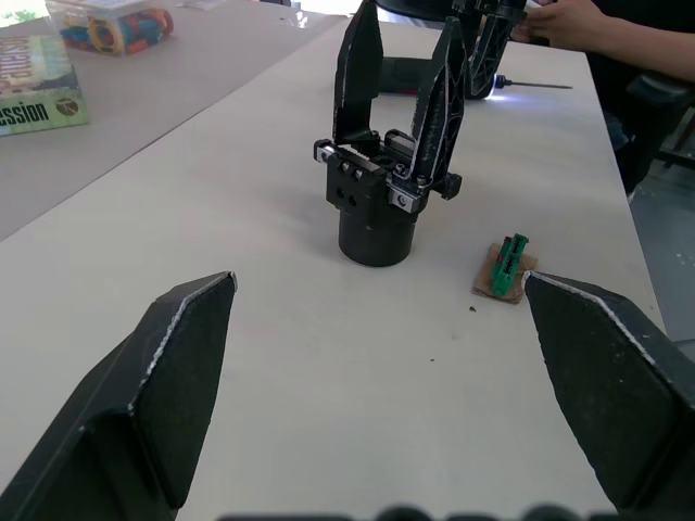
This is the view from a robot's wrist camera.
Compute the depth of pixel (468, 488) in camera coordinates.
6.8 in from the camera.
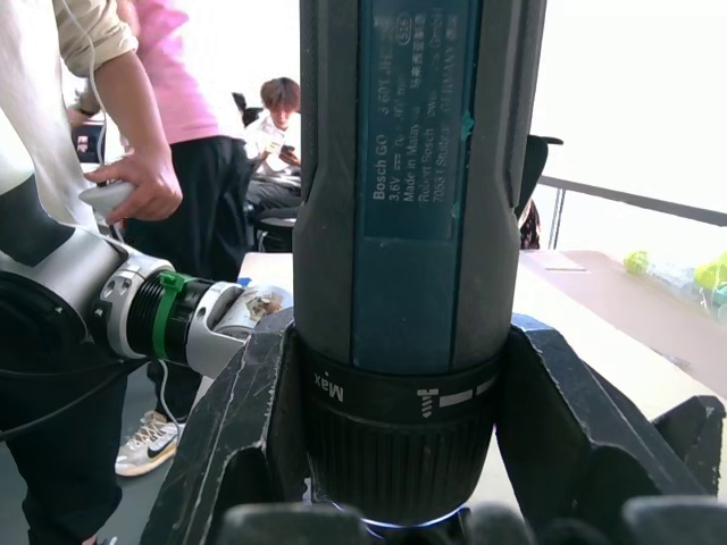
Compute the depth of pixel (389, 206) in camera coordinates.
2.4 in from the camera.
